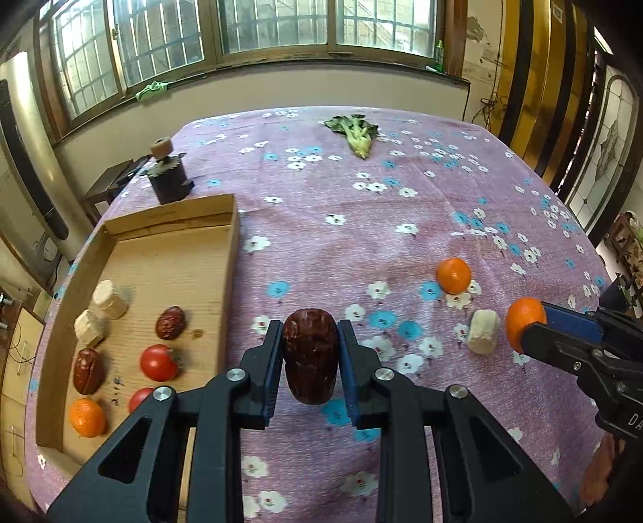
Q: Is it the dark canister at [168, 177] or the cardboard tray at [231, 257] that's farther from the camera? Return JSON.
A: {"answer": "dark canister"}
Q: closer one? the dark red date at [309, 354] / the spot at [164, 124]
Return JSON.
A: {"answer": "dark red date at [309, 354]"}
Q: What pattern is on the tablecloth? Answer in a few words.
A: Small white and blue flowers
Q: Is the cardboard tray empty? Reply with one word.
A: No
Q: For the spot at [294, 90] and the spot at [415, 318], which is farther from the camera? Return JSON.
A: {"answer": "spot at [294, 90]"}
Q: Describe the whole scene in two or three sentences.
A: A table with a purple floral cloth stands near a row of windows, with a cardboard tray of small food items on its left side. A black gripper holds a brown, wrinkled date above the table. Small orange fruits, a pale chunk, a leafy green piece and a dark container are also on the cloth.
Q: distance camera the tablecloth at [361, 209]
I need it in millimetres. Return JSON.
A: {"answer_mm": 283}
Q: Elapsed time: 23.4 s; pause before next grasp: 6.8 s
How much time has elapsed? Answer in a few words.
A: 23.4 s
